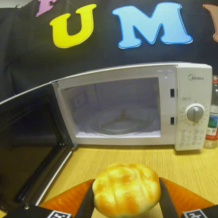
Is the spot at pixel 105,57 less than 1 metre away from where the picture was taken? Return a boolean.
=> true
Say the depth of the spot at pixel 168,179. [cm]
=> It's 23 centimetres away.
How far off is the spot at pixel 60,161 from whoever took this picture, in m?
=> 0.33 metres from the camera.
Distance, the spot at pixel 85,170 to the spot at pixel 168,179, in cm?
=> Best guess: 20 centimetres.
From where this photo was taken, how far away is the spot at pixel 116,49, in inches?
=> Roughly 24 inches from the viewpoint.
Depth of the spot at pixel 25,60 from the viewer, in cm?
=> Looks like 78 centimetres.
